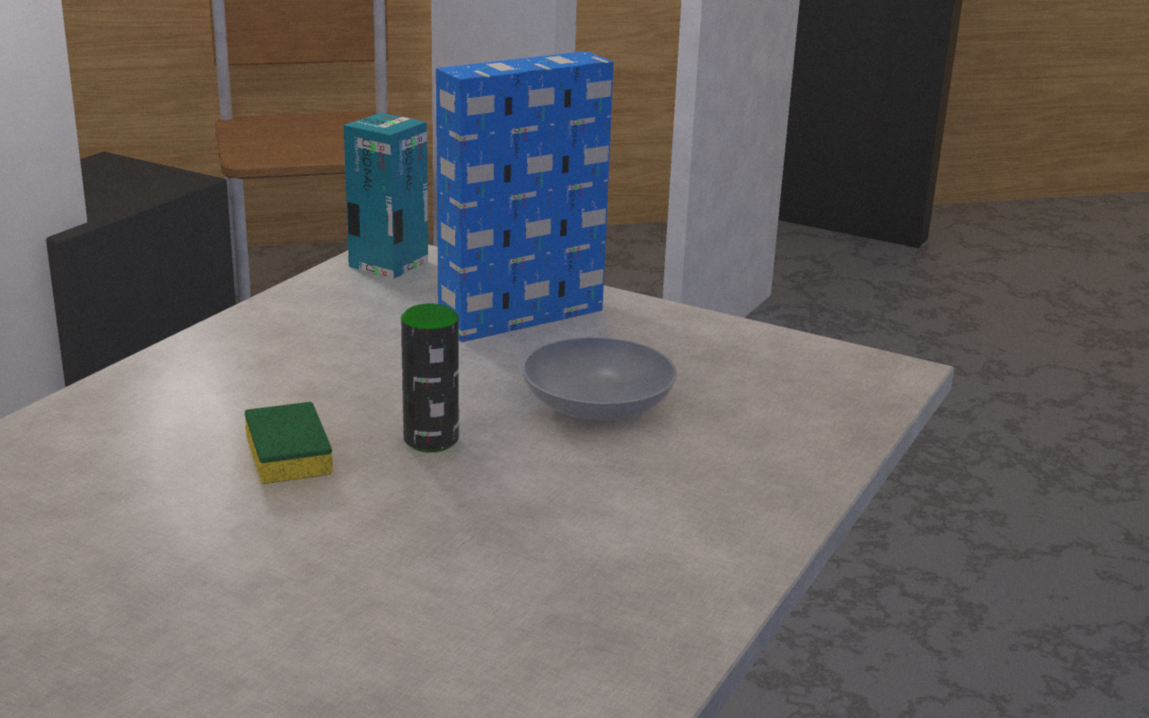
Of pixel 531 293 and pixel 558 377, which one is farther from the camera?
pixel 531 293

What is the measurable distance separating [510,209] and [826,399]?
395 mm

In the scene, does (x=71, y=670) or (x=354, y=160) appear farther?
(x=354, y=160)

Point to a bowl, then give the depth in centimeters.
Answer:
(599,377), 149.2 centimeters

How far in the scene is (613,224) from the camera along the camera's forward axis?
4.242m

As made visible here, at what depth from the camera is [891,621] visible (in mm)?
2444

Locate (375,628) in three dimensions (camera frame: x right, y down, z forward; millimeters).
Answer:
(-152, 207, 1091)

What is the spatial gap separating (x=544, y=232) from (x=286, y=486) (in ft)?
1.496

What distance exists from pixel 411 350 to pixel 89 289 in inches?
67.02

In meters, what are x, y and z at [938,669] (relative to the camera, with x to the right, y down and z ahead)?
(0.595, 0.507, 2.326)

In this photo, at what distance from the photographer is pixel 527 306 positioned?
1609mm

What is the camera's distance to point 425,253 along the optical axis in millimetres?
1786

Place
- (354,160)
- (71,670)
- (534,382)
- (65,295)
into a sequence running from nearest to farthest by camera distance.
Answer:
(71,670), (534,382), (354,160), (65,295)

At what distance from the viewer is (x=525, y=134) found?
1.521 meters

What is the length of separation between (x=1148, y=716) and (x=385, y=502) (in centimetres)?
150.7

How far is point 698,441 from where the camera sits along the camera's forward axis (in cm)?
138.6

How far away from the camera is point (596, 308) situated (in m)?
1.666

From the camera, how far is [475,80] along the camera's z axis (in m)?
1.463
